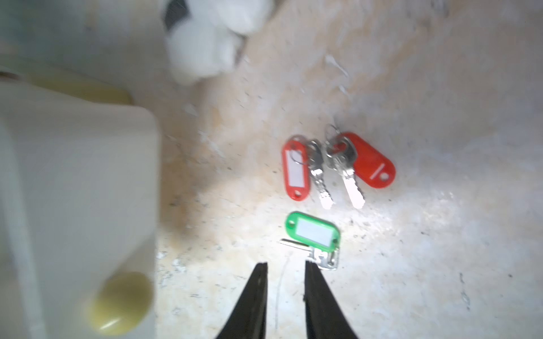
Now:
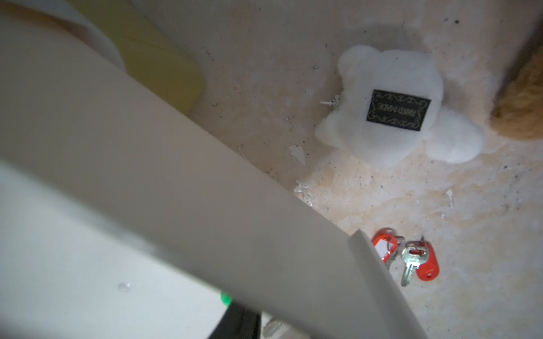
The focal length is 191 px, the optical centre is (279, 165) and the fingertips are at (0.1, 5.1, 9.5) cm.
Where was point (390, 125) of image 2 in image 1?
[175, 23]
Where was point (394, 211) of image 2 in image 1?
[287, 114]
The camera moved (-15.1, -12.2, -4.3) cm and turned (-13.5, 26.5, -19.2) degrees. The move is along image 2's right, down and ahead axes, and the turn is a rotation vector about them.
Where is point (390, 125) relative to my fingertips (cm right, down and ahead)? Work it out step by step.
Same point in image 1: (175, 23)
Lens distortion: small
With the camera's turn undone = (175, 23) rotated by (13.5, -26.5, 19.2) degrees = (59, -260)
Parallax in y = -260 - 125 = -385 px
Pixels from centre = -260 - 165 = -425 px
Depth = (focal length * move down - pixels from centre * move ahead) / parallax = (191 * (-12.2) - (-425) * (-4.3)) / (-385) = (-2330.2 - 1827.5) / (-385) = -4157.7 / (-385) = 10.8 cm
Right of the camera: about 6.3 cm
Down from the camera: about -2.1 cm
Offset = (right, down, depth) - fingertips = (6.3, -2.1, 10.8) - (0.1, 5.1, 9.5) = (6.2, -7.2, 1.3) cm
Between the fingers? no
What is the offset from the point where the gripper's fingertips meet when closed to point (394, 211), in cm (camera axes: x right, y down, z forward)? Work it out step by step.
Same point in image 1: (287, 114)
Lens distortion: small
With the camera's turn undone = (287, 114) rotated by (13.5, -26.5, 19.2) degrees = (220, 46)
Parallax in x = 220 - 394 = -174 px
Pixels from centre = 220 - 279 = -59 px
Depth = (focal length * move right - pixels from centre * move ahead) / parallax = (191 * (-15.1) - (-59) * (-4.3)) / (-174) = (-2884.1 - 253.7) / (-174) = -3137.8 / (-174) = 18.0 cm
Right of the camera: about 10.8 cm
Down from the camera: about 4.1 cm
Offset = (right, down, depth) - fingertips = (10.8, 4.1, 18.0) - (0.1, 5.1, 9.5) = (10.7, -1.0, 8.5) cm
Between the fingers? no
